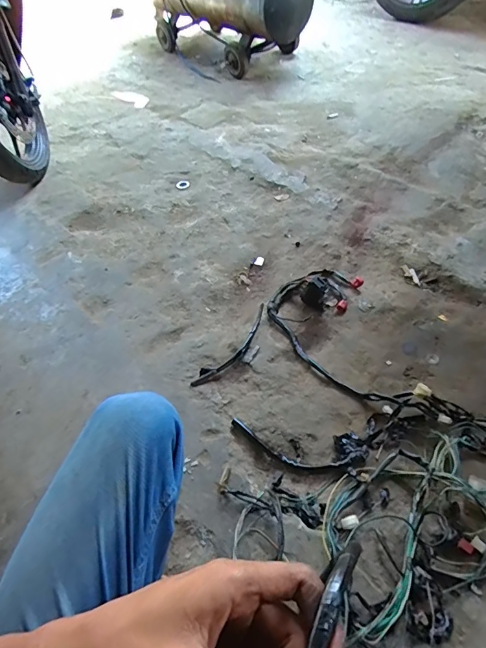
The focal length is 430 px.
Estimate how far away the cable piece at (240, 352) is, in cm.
98.7
